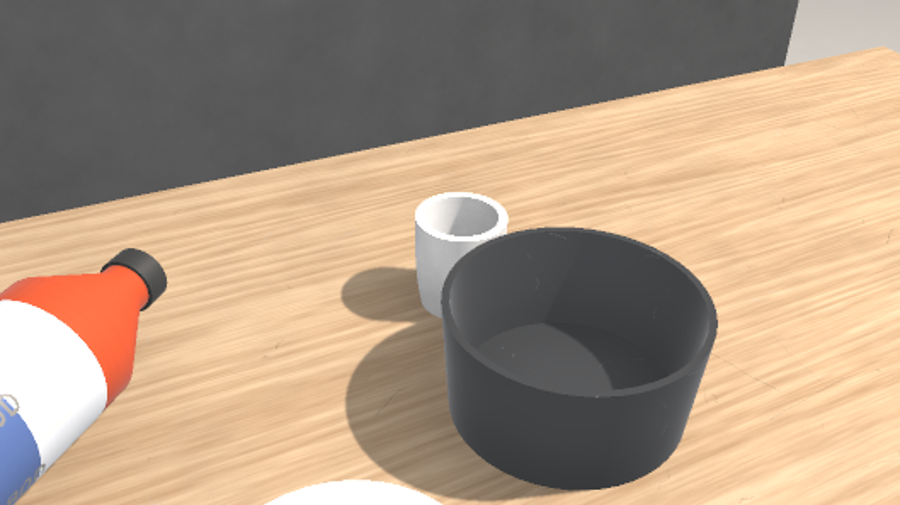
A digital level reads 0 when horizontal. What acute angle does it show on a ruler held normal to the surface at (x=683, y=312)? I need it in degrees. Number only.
5
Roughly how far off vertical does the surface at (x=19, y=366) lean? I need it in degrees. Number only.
55
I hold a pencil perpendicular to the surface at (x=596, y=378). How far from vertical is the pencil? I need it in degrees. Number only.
0
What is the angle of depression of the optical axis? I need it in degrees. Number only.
34
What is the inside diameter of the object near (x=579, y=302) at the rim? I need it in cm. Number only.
12
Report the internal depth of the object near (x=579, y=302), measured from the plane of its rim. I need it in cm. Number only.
6
